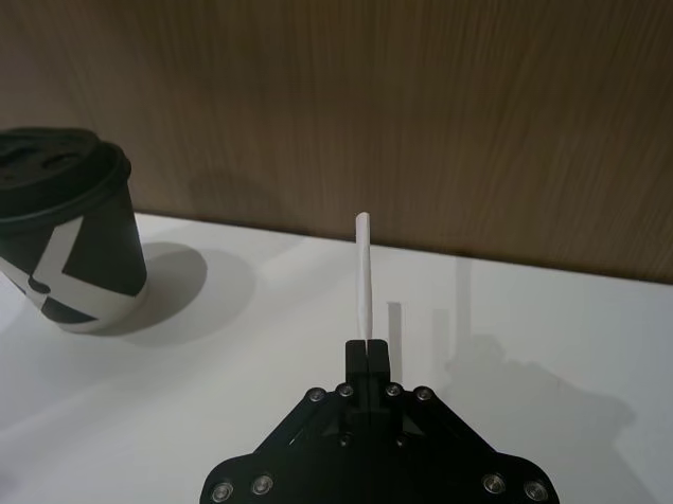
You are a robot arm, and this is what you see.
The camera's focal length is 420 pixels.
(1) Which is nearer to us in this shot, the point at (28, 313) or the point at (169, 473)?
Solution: the point at (169, 473)
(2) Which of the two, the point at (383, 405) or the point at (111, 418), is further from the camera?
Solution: the point at (111, 418)
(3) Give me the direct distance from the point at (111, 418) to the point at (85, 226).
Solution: 10.2 centimeters
